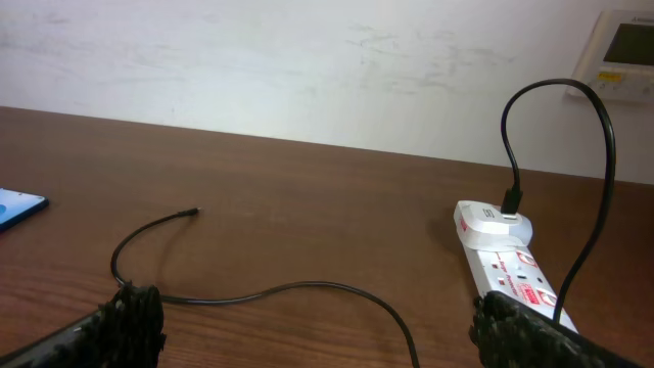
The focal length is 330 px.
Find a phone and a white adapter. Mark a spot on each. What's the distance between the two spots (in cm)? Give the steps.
Phone: at (21, 204), depth ≈ 38.3 cm
White adapter: at (494, 233), depth ≈ 33.7 cm
Difference in the image plane ≈ 52.7 cm
Depth difference = 38.3 - 33.7 = 4.6 cm
Straight-line distance = √(difference in the image plane² + depth difference²) = √(52.7² + 4.6²) = 52.9 cm
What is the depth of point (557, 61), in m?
0.519
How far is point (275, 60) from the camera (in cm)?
56.9
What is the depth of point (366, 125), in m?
0.606
